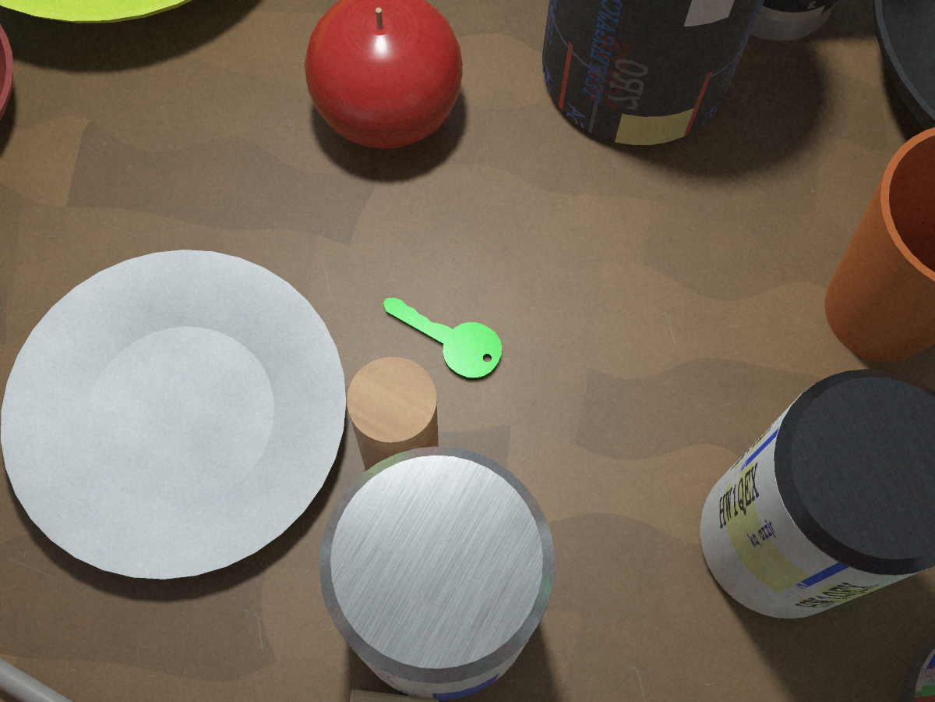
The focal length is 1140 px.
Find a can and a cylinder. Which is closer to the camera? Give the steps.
Can: at (437, 570), depth ≈ 35.1 cm
Cylinder: at (392, 409), depth ≈ 39.1 cm
Compare the depths: 35.1 < 39.1
Closer: can
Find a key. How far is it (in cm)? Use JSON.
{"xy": [455, 342], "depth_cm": 49.1}
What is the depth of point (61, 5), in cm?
53.2
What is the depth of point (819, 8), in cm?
53.0
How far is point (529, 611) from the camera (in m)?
0.348
